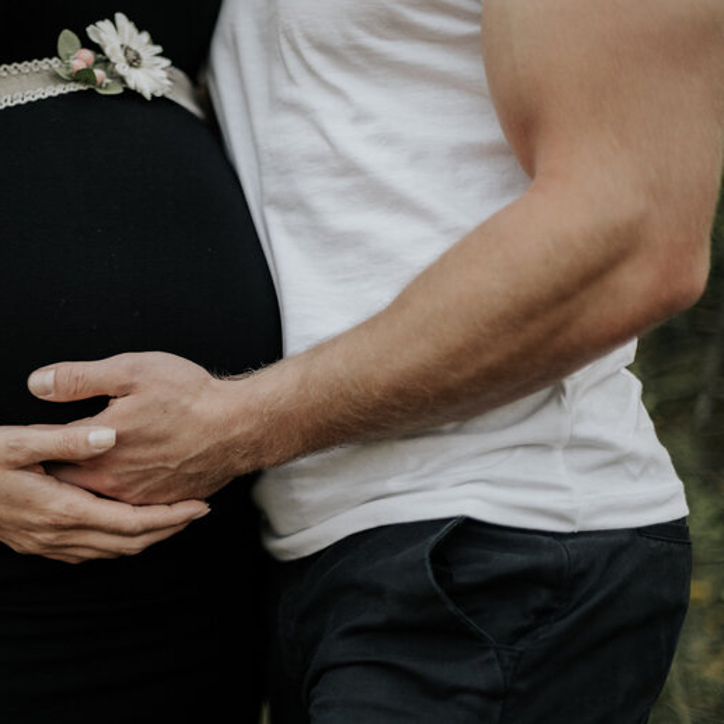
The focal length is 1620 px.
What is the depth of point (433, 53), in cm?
105.0
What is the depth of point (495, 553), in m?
1.009
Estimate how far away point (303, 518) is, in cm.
109.9
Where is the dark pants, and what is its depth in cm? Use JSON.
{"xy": [481, 626], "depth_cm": 101.1}
